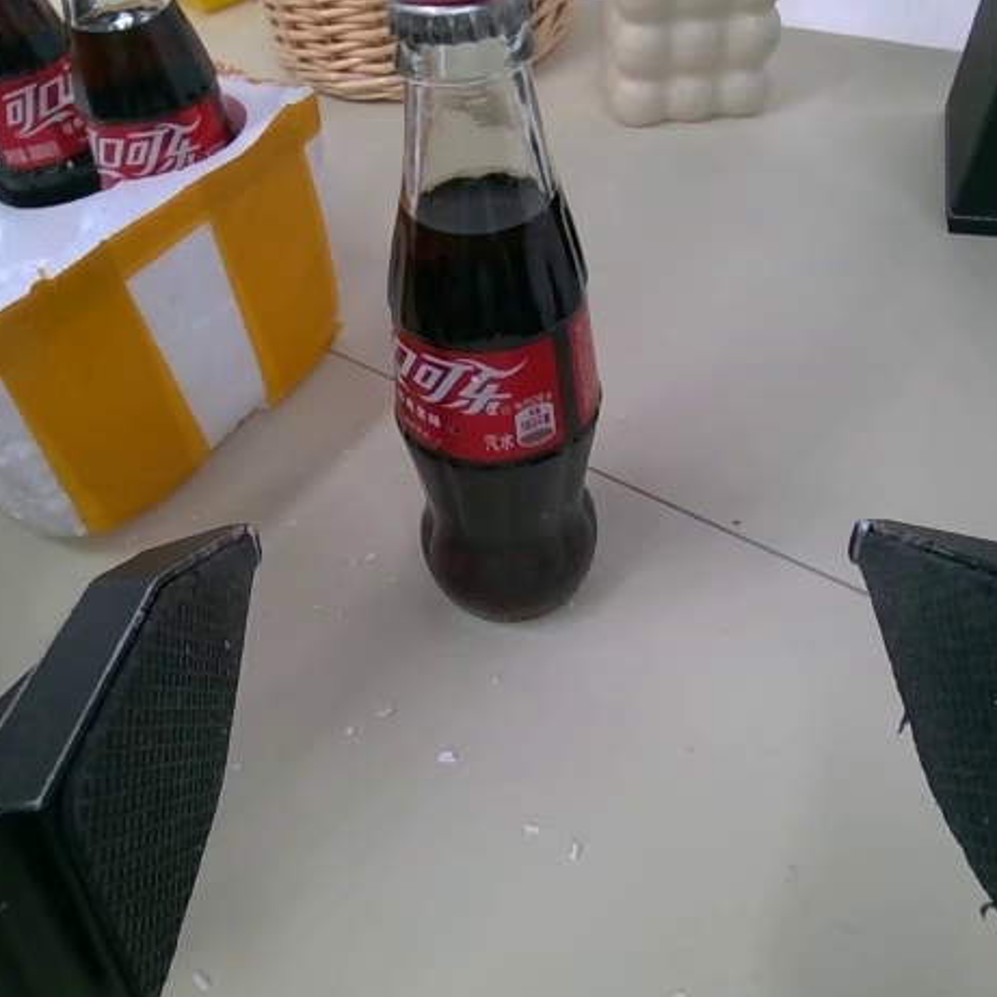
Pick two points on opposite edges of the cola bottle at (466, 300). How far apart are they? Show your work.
Real size: about 4.6 cm
Edges: (392, 305), (584, 294)
Size in the image = sqrt((584 - 392)^2 + (305 - 294)^2) = 192 px
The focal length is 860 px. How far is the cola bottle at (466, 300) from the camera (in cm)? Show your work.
Depth = focal length * real size / size in the image = 860 * 4.6 / 192 = 20.6 cm
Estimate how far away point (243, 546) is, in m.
0.10
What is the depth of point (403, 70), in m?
0.17
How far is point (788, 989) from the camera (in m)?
0.20
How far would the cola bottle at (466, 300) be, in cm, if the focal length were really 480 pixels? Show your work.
Depth = focal length * real size / size in the image = 480 * 4.6 / 192 = 11.5 cm
